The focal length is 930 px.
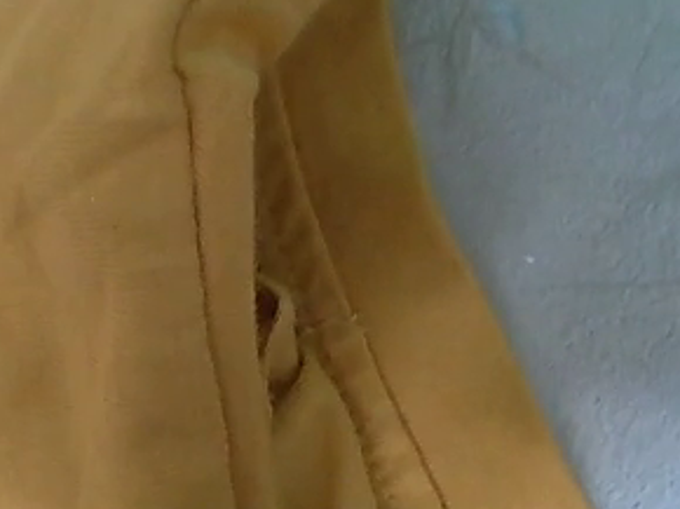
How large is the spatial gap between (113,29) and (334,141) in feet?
0.114

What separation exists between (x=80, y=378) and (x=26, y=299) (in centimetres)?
1.1

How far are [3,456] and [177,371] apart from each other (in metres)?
0.029

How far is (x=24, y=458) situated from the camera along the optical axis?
10.6cm

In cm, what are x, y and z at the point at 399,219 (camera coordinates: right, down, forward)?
(0.7, -0.4, 11.4)

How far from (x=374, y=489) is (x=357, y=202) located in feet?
0.119

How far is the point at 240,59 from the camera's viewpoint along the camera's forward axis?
0.089 m

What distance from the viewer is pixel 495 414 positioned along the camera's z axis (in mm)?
117

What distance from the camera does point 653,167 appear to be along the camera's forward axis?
0.112 meters

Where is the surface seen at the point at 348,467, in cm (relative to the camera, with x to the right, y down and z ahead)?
(0.1, 2.7, 11.6)

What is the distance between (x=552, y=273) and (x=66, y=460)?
0.204 ft

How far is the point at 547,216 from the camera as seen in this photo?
0.114 metres

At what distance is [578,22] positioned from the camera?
0.110m

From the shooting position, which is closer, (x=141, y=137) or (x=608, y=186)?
(x=141, y=137)

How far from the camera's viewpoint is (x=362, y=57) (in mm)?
111

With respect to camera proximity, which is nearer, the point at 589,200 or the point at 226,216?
the point at 226,216

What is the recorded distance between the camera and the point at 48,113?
89mm

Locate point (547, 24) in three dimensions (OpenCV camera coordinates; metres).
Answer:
(0.024, -0.027, 0.110)

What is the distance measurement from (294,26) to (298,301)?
0.037 metres

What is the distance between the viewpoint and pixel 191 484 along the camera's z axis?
0.326ft
